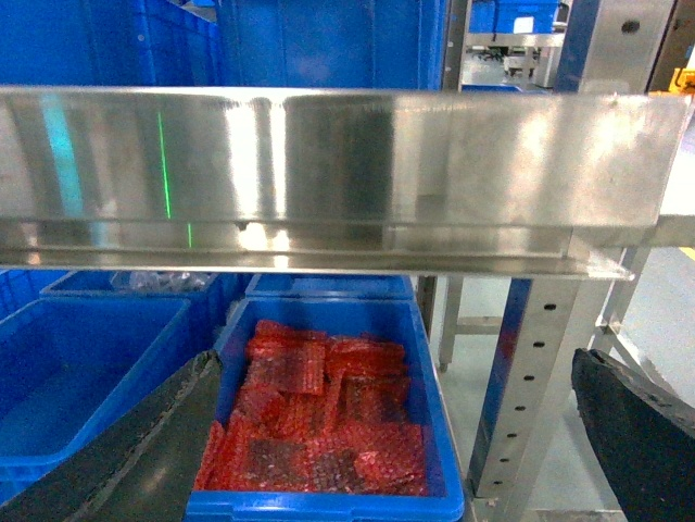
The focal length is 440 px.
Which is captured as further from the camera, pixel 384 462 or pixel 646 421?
pixel 384 462

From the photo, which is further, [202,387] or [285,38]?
[285,38]

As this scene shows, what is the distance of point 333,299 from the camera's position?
851mm

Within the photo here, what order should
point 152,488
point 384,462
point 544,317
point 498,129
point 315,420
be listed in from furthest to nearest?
point 315,420 → point 384,462 → point 544,317 → point 498,129 → point 152,488

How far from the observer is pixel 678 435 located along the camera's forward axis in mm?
72

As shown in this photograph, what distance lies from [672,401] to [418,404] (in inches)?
24.31

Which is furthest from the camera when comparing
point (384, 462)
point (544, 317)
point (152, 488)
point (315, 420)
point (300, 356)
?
point (300, 356)

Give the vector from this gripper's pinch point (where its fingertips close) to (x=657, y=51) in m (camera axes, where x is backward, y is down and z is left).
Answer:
(-0.172, -0.161, -0.181)

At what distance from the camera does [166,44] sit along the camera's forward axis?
668 millimetres

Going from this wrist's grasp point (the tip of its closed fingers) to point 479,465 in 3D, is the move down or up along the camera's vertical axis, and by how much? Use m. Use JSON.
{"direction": "down", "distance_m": 0.220}

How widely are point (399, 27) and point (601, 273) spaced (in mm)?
514

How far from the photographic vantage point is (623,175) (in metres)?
0.232

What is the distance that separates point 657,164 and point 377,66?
51.2cm

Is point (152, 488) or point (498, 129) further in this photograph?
point (498, 129)

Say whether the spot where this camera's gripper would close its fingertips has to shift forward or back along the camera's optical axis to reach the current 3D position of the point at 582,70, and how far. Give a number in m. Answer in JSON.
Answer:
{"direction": "forward", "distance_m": 0.173}

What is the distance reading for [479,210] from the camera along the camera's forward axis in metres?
0.243

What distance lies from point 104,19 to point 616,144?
2.026 feet

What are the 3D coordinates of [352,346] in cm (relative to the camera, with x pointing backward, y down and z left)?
(-83.5, 14.3, 0.5)

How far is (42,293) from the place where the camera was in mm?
847

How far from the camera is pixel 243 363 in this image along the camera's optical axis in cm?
81.3

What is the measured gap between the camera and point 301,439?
0.641m

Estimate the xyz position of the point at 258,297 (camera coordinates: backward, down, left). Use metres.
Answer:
(-0.853, 0.051, 0.187)

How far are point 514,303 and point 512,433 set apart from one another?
0.171m

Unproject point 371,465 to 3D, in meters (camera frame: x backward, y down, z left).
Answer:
(-0.584, 0.261, -0.022)

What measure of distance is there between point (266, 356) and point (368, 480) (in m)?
0.335

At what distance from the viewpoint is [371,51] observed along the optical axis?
0.648m

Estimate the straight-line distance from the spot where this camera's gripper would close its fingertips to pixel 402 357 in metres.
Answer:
0.726
